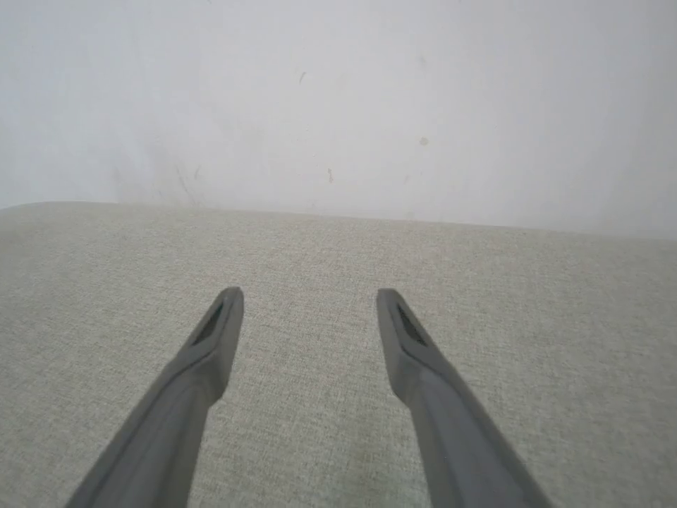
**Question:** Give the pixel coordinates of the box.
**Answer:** not found

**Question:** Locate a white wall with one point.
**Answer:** (313,91)

